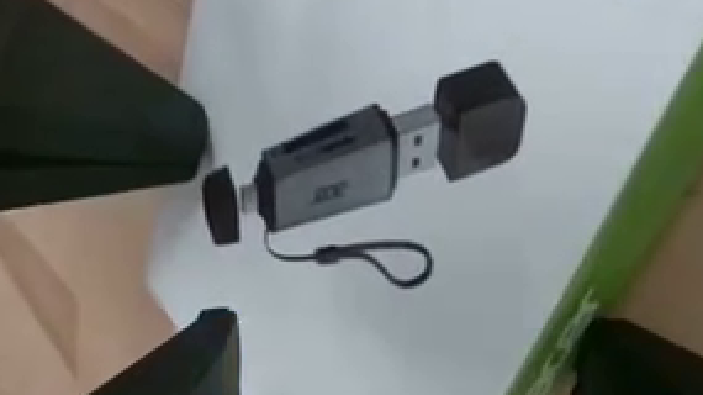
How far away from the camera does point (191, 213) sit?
0.524 feet

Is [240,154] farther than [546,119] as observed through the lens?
Yes

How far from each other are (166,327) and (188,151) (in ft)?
0.239

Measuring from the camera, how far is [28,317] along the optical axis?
284mm

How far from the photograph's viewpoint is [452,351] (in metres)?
0.110

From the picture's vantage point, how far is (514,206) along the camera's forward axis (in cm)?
9.7

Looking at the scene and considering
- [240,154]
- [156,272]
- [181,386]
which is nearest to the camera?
[181,386]

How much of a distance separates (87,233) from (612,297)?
0.168m

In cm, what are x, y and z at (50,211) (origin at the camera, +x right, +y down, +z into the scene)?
(-9.5, 0.4, 25.1)

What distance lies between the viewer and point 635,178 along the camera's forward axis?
0.086 meters

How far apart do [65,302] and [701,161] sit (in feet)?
0.698

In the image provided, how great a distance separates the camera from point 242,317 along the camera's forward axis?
150mm

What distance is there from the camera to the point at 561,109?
90 mm

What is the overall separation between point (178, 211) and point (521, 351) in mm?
86

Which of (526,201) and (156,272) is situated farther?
(156,272)

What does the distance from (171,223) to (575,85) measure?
0.339ft

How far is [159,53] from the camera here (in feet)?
0.590

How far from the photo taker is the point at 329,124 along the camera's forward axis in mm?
119

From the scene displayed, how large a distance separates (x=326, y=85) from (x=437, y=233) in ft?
0.094

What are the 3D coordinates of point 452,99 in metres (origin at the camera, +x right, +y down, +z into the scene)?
(0.013, -0.012, 0.101)

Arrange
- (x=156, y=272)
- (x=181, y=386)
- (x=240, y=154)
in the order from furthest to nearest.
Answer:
(x=156, y=272) → (x=240, y=154) → (x=181, y=386)

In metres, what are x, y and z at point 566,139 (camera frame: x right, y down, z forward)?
(0.024, -0.006, 0.090)
